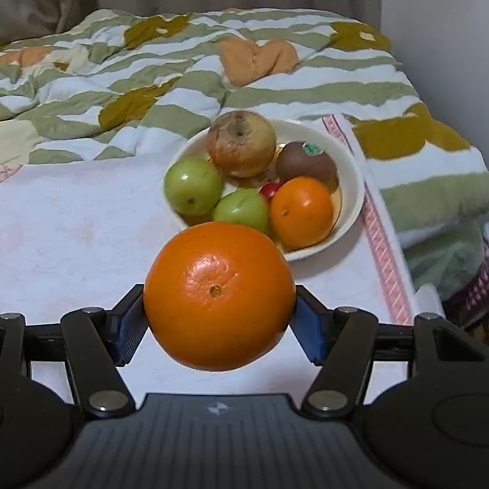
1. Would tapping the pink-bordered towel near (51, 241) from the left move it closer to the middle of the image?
yes
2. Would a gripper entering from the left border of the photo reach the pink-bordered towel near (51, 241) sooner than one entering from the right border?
yes
